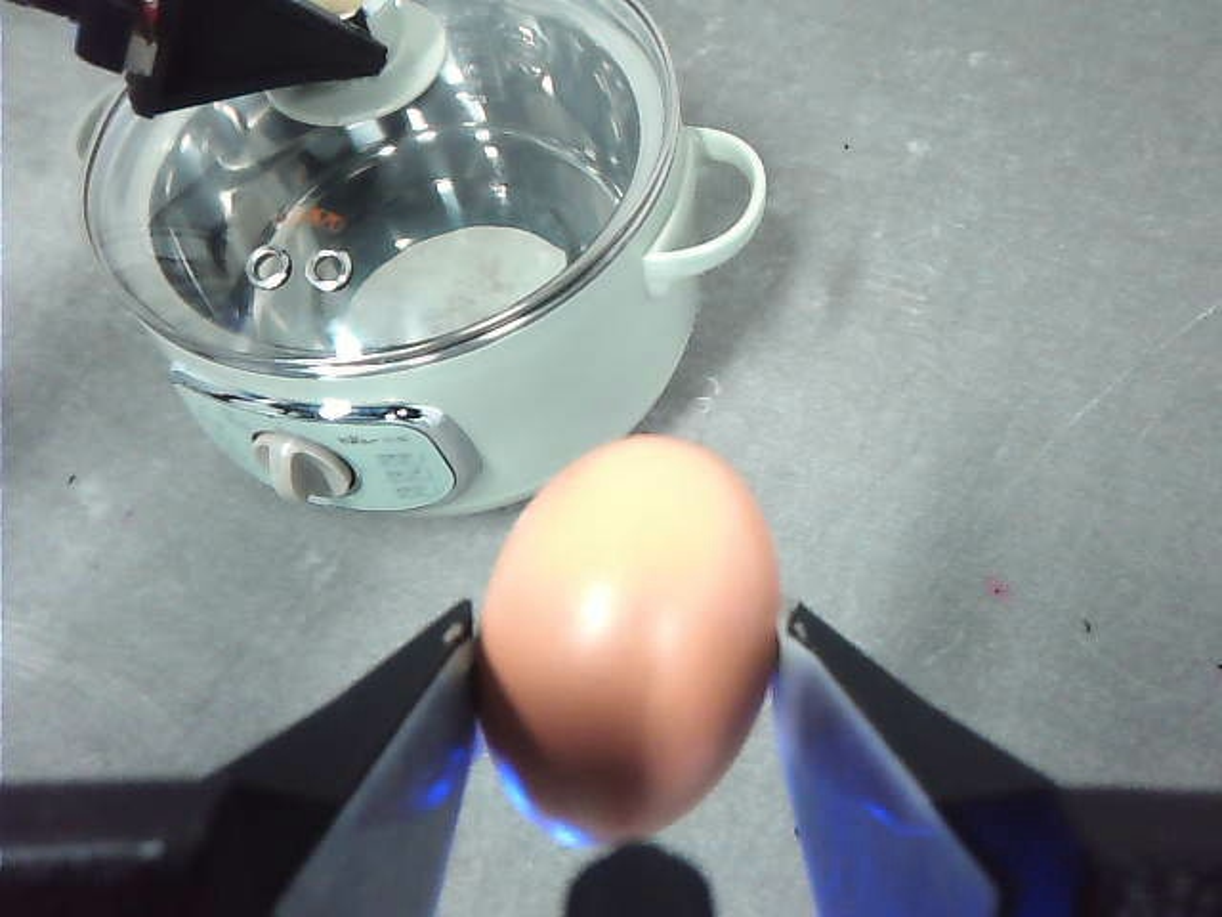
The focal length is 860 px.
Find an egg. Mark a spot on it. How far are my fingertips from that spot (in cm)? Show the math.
Where the fingertips would meet: pixel (625, 621), depth ≈ 13.4 cm
Egg: pixel (625, 660), depth ≈ 10.3 cm
Forward = object depth - fingertip depth = 10.3 - 13.4 = -3.1 cm
Right of the fingertips ≈ 0.0 cm
Down from the fingertips ≈ -0.1 cm
Distance = sqrt(forward^2 + right^2 + down^2) = sqrt((-3.1)^2 + 0.0^2 + (-0.1)^2) = 3.1 cm
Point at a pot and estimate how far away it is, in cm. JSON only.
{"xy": [409, 304], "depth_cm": 45.0}
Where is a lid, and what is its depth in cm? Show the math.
Pixel: (308, 281)
Edges: (118, 279), (674, 102)
Apparent span = sqrt((674 - 118)^2 + (279 - 102)^2) = 583 px
True span ≈ 22.4 cm
Distance from the camera = focal length * true span / apparent span = 860 * 22.4 / 583 = 33.0 cm
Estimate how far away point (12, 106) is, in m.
0.60
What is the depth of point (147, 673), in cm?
39.2
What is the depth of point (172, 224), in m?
0.37
